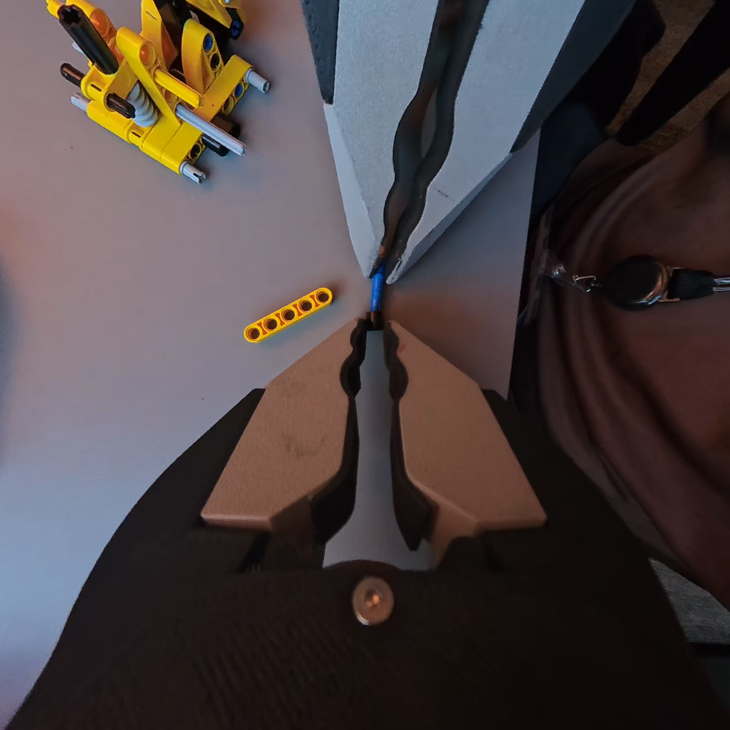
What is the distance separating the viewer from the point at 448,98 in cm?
9.9

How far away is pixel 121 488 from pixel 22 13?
19.5 cm

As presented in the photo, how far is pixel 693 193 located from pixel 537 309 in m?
0.106

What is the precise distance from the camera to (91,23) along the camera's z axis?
0.103 m

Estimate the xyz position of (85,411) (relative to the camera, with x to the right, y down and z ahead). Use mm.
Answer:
(-112, 18, 145)

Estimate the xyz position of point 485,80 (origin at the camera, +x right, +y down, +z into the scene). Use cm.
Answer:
(3.4, -8.0, 9.5)

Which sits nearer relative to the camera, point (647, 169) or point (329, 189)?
point (329, 189)

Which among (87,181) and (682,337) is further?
(682,337)

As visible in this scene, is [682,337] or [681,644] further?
[682,337]

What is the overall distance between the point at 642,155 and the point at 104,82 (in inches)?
15.64

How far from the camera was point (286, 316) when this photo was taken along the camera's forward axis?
151 mm

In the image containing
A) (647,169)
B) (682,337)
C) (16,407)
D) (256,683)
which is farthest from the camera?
(647,169)

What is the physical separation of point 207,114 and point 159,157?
0.085 feet

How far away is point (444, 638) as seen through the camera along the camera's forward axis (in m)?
0.047

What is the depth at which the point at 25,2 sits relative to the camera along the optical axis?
0.142 m

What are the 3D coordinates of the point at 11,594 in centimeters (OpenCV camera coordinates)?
(-13.7, 8.8, 14.3)

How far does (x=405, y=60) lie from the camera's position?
0.304 ft

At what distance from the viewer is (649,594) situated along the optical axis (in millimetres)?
54

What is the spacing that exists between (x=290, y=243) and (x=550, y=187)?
25.7 centimetres

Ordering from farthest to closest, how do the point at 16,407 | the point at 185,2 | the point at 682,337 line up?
the point at 682,337 > the point at 16,407 > the point at 185,2

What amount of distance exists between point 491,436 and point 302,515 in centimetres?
4.5

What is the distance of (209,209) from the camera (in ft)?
0.490

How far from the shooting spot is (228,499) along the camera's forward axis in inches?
2.73
